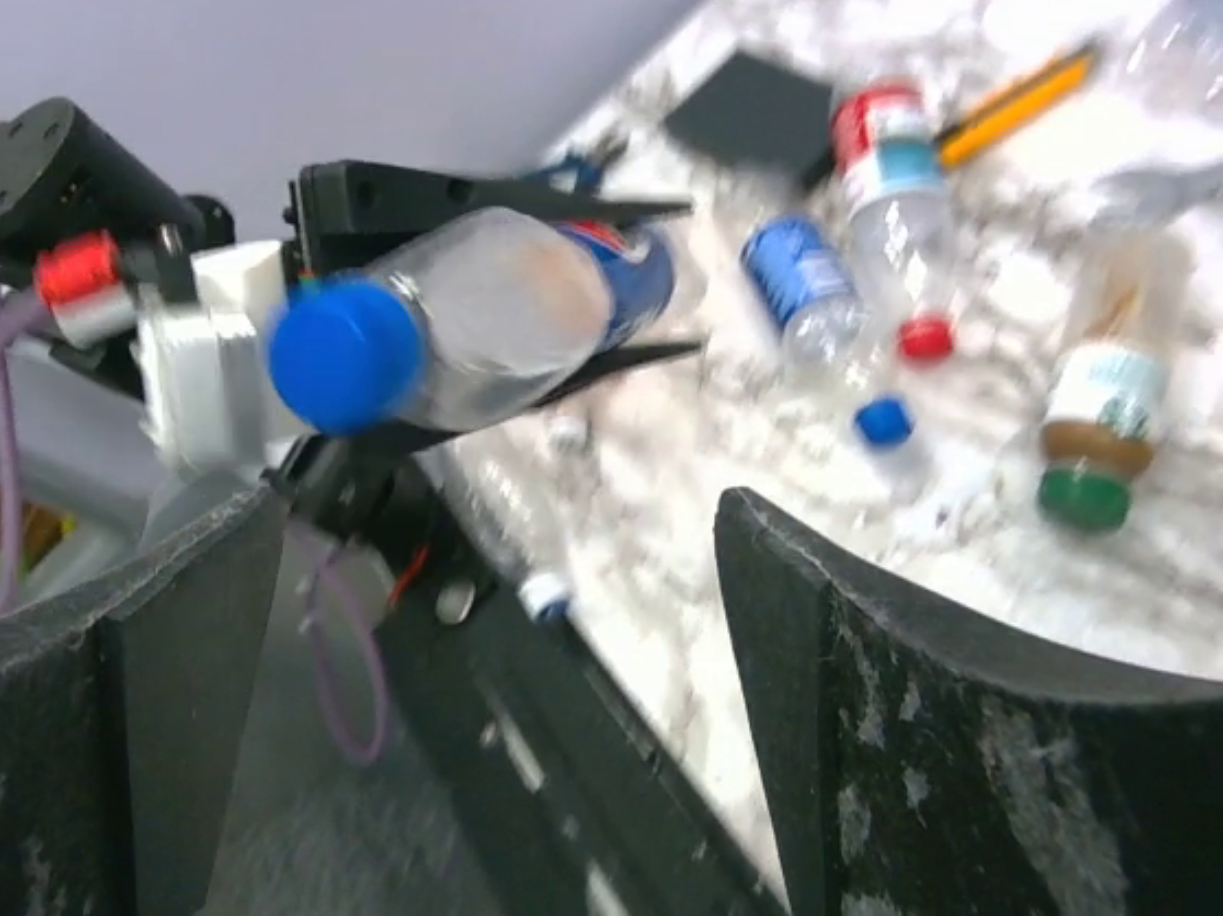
Measured from the camera, the farther of the blue cap at pixel [349, 345] and the blue-capped bottle at pixel [474, 318] is the blue-capped bottle.
Width-wise, the blue cap at pixel [349, 345] comes in at 3.1 centimeters.
The depth of the red cap at pixel [923, 336] is 51.9 centimeters.
